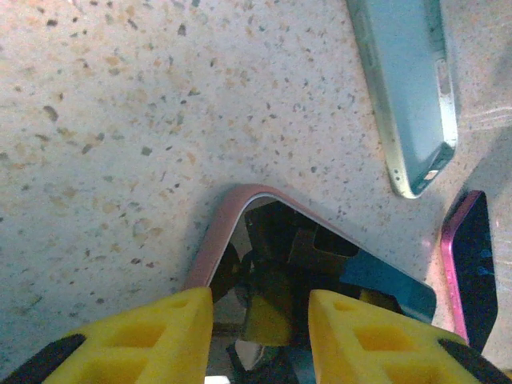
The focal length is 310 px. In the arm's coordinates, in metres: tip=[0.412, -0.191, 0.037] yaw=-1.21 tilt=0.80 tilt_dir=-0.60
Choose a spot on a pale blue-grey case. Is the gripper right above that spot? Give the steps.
Pale blue-grey case: pixel (409, 88)
Spot straight below the gripper: (235, 293)
Gap right in the picture ≈ 0.126 m
Gap up in the picture ≈ 0.091 m
Picture right, in the arm's axes = (cos(yaw), sin(yaw)) = (cos(-1.21), sin(-1.21)) = (0.353, -0.936)
Picture up, in the arm's axes = (-sin(yaw), cos(yaw)) = (0.936, 0.353)
Move = gap right × picture right + gap up × picture up = 0.126 × (0.353, -0.936) + 0.091 × (0.936, 0.353) = (0.130, -0.086) m
Target = tip + move = (0.412, -0.191) + (0.130, -0.086) = (0.542, -0.277) m
Distance to move = √(0.130² + (-0.086)²) = 0.156 m
Lined up (within 0.02 m)? 0.156 ≥ 0.02, so no
